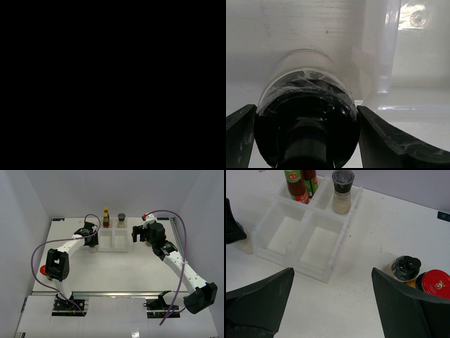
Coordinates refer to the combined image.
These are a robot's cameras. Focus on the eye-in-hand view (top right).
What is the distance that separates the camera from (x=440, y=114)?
201 mm

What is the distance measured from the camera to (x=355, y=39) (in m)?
0.218

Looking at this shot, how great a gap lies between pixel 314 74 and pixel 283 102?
0.085 feet

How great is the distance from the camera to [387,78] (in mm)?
150

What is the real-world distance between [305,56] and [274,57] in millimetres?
37

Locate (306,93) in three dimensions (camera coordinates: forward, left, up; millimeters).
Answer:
(110, 15, -4)

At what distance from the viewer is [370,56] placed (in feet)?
0.733

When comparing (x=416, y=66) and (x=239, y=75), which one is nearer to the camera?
(x=239, y=75)

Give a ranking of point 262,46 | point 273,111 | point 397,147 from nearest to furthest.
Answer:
point 397,147 → point 273,111 → point 262,46

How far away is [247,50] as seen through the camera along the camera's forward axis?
0.677ft

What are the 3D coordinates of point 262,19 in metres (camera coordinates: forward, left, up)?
(0.201, 0.068, 0.058)

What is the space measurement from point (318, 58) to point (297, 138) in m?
0.111

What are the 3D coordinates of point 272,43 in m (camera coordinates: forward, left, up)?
(0.208, 0.061, 0.037)

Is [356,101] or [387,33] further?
[356,101]

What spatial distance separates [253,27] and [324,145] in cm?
15.0

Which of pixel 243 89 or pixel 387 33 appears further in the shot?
pixel 243 89

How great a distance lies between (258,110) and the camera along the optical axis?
4.57 inches

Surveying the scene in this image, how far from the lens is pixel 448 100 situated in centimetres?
21.3

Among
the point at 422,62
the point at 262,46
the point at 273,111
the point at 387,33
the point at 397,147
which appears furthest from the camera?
the point at 422,62

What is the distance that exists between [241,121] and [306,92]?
0.127 ft

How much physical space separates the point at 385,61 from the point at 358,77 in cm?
8.3

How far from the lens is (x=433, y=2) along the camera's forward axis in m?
0.218

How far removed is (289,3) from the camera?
0.660 ft
